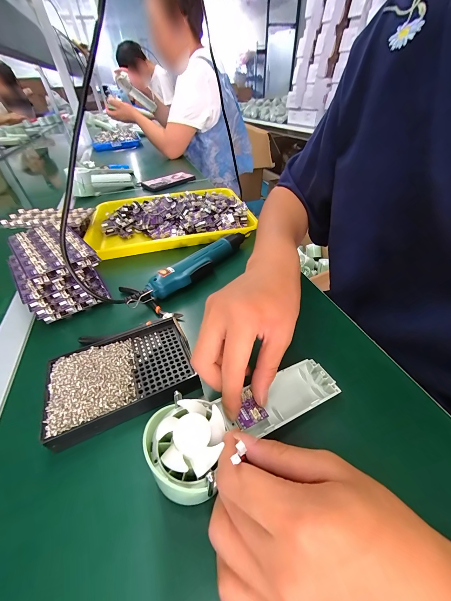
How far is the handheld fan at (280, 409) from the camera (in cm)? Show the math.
Opposite edges: (158, 486), (313, 359)
Real span ≈ 17.3 cm
Span in pixels = √((313 − 158)² + (486 − 359)²) = 200 px
Focal length ≈ 240 px
Depth = focal length × real span ÷ span in pixels = 240 × 17.3 ÷ 200 = 20.8 cm
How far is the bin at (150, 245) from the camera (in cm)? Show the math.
Opposite edges: (84, 240), (252, 213)
Real span ≈ 37.1 cm
Span in pixels = √((252 − 84)² + (240 − 213)²) = 170 px
Depth = focal length × real span ÷ span in pixels = 240 × 37.1 ÷ 170 = 52.4 cm
